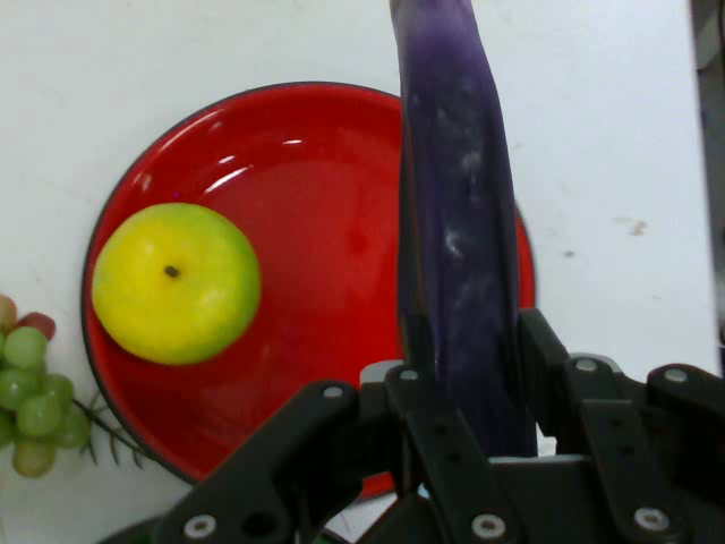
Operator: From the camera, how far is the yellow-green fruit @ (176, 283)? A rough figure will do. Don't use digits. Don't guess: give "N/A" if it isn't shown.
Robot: Thirteen inches.
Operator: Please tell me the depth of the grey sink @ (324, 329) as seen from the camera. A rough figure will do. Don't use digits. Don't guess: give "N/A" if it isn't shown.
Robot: N/A
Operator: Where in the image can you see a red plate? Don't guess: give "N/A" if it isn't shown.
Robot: (306, 158)
